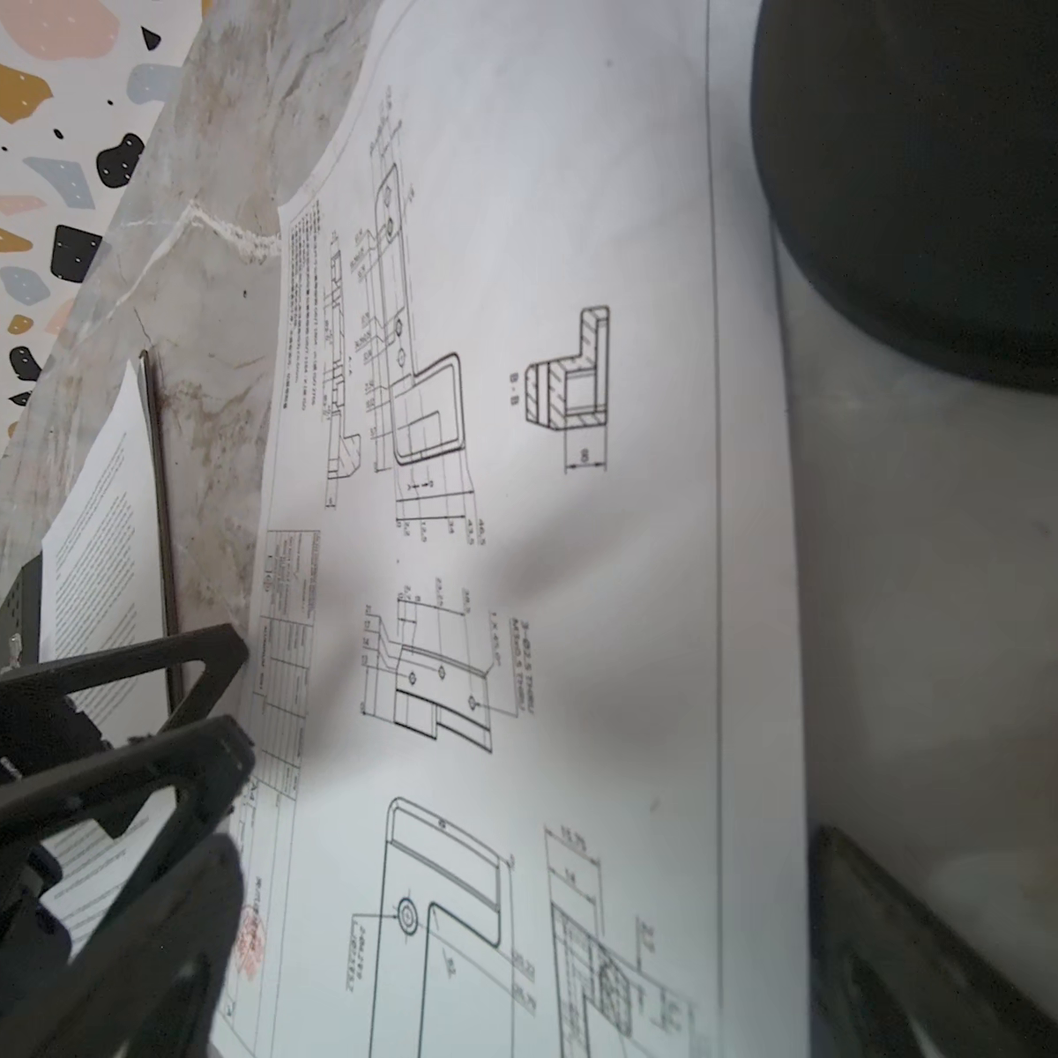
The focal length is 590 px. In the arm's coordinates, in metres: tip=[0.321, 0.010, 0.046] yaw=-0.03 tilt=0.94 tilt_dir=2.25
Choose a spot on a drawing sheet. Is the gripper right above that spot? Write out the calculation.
Drawing sheet: pixel (516, 821)
Where the gripper would land: (613, 823)
Offset right in the image ≈ -0.026 m
Offset up in the image ≈ -0.004 m
Image right, in the arm's axes = (cos(yaw), sin(yaw)) = (cos(-0.03), sin(-0.03)) = (1.000, -0.030)
Image up, in the arm's axes = (-sin(yaw), cos(yaw)) = (0.030, 1.000)
Move = offset right × image right + offset up × image up = -0.026 × (1.000, -0.030) + (-0.004) × (0.030, 1.000) = (-0.026, -0.003) m
New position = tip + move = (0.321, 0.010) + (-0.026, -0.003) = (0.295, 0.007) m
Length of the move = √((-0.026)² + (-0.003)²) = 0.026 m
Lined up (within 0.02 m)? 0.026 ≥ 0.02, so no
